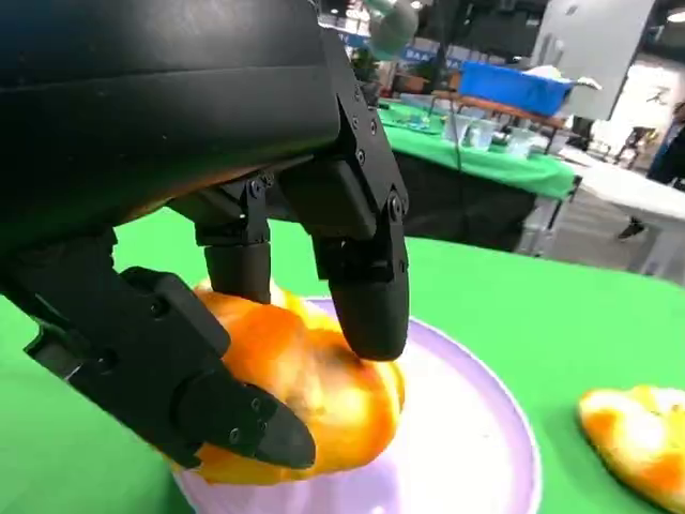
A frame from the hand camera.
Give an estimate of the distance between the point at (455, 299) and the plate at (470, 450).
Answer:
19.8 centimetres
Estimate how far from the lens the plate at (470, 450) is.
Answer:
23.5 centimetres
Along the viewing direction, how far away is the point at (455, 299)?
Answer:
41.7 centimetres
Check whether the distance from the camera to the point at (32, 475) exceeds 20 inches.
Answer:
nope
